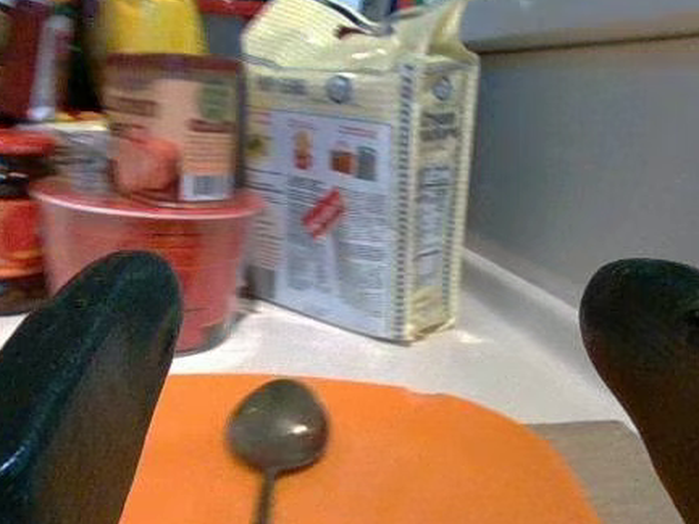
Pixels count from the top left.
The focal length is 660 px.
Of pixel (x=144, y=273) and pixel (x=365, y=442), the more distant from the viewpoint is pixel (x=365, y=442).
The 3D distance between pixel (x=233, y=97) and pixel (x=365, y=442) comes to 0.186 m.
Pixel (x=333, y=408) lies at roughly 0.283 m from the camera.
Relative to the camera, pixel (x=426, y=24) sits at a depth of 0.363 m.
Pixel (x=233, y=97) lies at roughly 0.336 m from the camera.
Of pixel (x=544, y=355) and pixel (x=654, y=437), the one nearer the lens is pixel (x=654, y=437).
